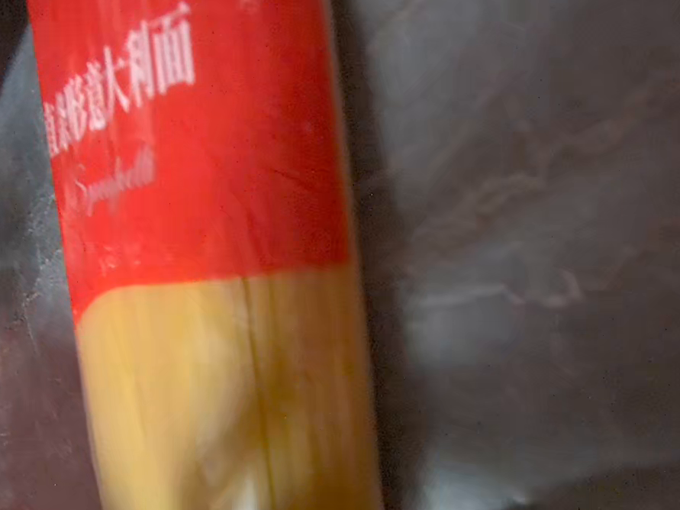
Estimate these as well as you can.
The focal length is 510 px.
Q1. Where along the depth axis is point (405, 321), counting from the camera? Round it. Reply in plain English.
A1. It's roughly 9 centimetres from the lens.

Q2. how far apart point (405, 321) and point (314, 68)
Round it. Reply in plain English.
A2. They're about 4 centimetres apart.

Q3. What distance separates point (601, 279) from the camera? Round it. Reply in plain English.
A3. It's roughly 7 centimetres from the lens.

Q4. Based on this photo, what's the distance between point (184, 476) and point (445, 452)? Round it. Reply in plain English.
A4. Looks like 5 centimetres.

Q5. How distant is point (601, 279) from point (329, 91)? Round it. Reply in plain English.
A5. About 5 centimetres.

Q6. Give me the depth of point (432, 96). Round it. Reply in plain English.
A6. That's 9 centimetres.

